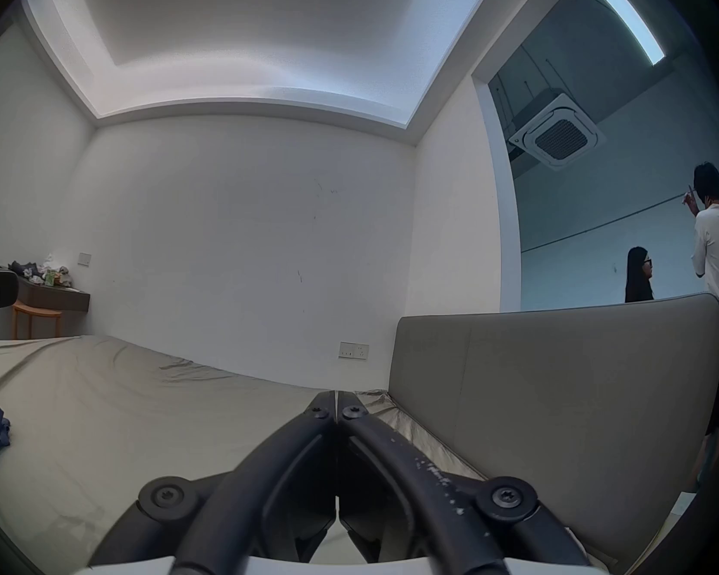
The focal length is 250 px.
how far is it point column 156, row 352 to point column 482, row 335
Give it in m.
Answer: 1.74
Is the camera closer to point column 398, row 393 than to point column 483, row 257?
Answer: no
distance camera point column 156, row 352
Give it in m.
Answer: 1.15
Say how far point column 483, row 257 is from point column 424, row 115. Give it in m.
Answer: 1.23
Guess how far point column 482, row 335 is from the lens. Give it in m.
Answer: 0.71
